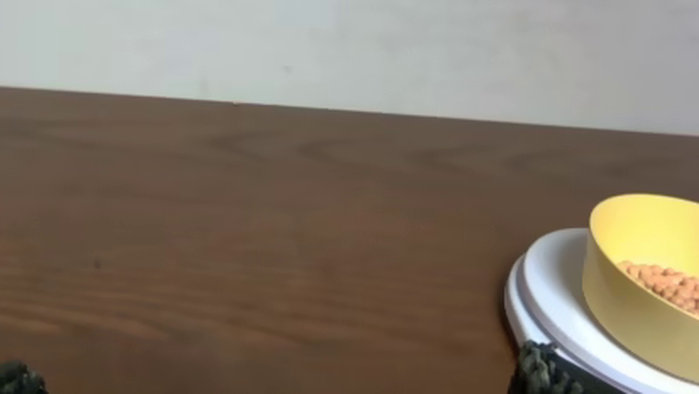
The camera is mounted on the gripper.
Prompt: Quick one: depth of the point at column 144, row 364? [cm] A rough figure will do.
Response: about 28 centimeters

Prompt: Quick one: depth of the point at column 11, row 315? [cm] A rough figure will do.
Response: about 29 centimeters

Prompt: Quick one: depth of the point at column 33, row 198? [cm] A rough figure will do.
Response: about 39 centimeters

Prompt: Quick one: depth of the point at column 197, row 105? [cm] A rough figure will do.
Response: about 58 centimeters

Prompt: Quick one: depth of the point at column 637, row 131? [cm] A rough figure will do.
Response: about 69 centimeters

